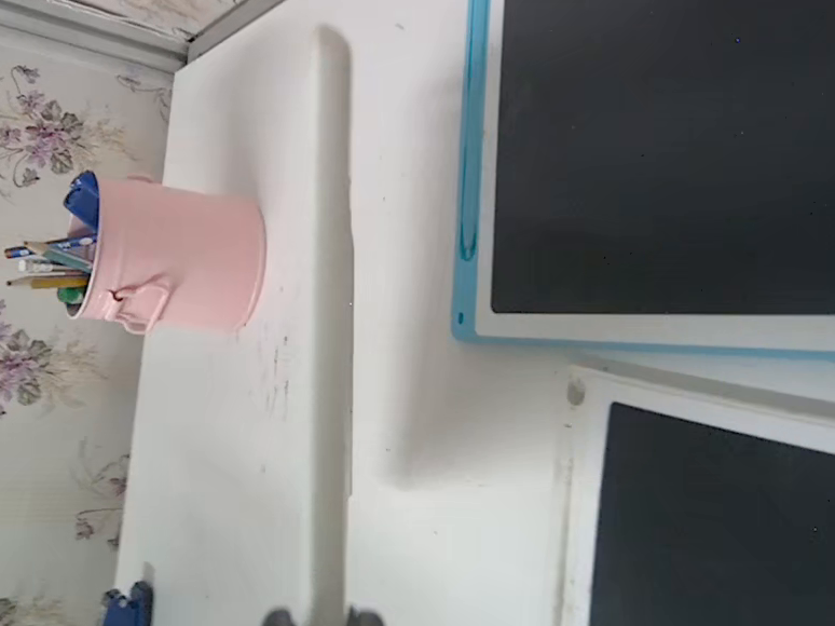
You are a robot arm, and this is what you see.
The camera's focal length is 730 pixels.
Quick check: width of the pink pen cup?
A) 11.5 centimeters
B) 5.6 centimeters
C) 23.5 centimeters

A) 11.5 centimeters

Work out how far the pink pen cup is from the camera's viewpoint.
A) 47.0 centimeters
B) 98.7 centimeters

A) 47.0 centimeters

